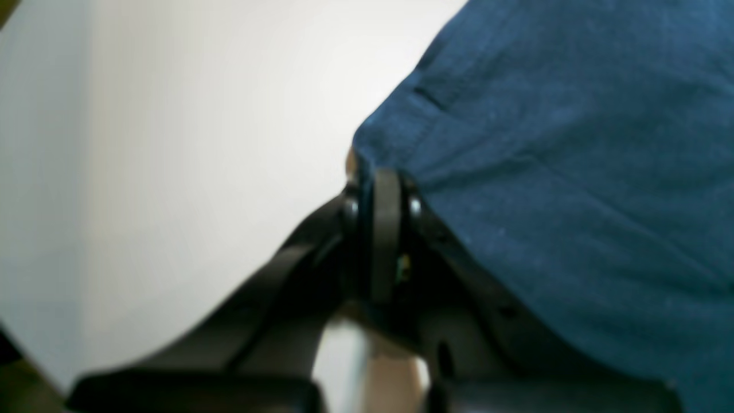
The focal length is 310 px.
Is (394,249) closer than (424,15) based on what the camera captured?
Yes

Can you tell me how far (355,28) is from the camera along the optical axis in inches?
5.04

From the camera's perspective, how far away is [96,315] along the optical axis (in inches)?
4.20

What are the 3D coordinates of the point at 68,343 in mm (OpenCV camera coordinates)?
(-105, 46, 105)

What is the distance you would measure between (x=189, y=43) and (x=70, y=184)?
0.242 feet

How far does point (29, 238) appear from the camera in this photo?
4.54 inches

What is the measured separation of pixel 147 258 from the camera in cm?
11.1

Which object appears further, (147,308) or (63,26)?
(63,26)

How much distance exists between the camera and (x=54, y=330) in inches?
4.20

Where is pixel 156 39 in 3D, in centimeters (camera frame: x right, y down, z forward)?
(-9.3, -7.3, 13.3)

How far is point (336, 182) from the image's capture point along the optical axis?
11.3 cm

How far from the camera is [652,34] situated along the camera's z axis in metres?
0.13

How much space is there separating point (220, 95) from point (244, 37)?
1.11 inches

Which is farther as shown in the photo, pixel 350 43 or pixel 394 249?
pixel 350 43

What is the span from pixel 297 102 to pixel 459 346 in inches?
4.00

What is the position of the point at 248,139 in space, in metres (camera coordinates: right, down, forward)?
(-0.048, -0.027, 0.119)

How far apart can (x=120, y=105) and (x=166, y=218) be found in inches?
2.16

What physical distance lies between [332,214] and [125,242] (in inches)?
3.16

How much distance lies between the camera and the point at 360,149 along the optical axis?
0.12 m

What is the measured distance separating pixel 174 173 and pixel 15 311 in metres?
0.07

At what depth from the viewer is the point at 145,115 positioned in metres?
0.12
